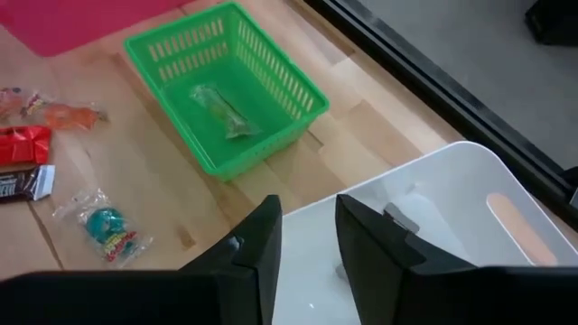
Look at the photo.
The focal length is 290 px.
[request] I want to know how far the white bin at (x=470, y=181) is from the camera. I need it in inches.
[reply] It's roughly 8.6 inches from the lens.
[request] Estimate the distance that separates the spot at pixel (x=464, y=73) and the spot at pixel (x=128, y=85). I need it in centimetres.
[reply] I'd say 169.9 centimetres.
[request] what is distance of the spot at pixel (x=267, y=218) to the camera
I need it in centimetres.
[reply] About 8.5 centimetres from the camera.
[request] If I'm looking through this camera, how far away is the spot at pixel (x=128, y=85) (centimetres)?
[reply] About 29.6 centimetres.
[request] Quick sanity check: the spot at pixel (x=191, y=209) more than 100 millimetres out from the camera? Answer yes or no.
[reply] Yes
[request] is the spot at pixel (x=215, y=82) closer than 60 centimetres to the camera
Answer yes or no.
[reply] Yes
